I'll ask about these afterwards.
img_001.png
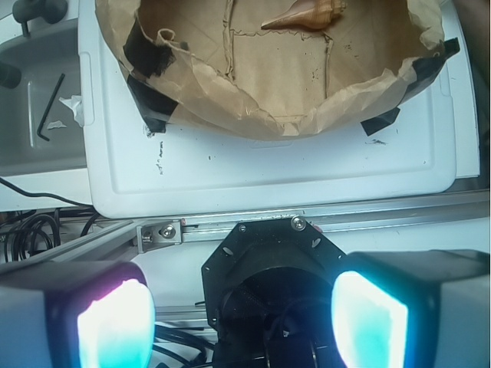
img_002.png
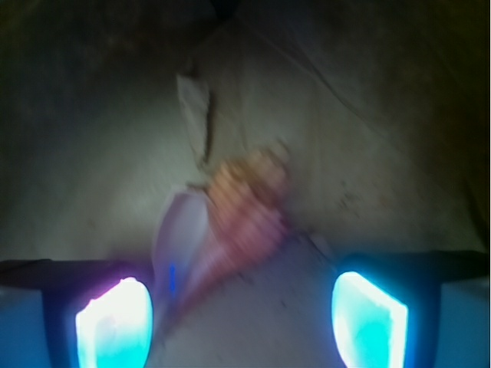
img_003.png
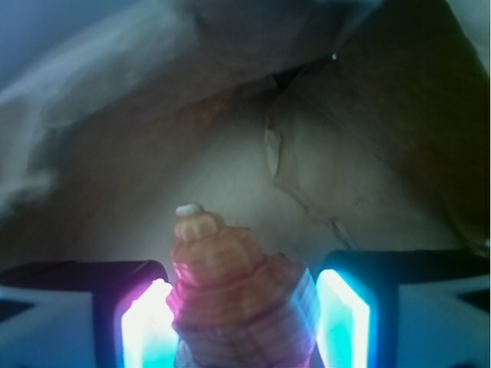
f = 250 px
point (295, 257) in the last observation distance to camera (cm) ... 14.2
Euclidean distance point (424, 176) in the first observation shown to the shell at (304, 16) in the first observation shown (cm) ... 21.7
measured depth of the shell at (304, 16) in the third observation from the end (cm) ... 25.5
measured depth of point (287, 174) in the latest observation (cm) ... 14.6
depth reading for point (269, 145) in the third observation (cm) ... 14.8
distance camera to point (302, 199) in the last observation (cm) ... 14.5
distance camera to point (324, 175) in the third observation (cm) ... 14.4
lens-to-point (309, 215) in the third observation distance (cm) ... 14.4
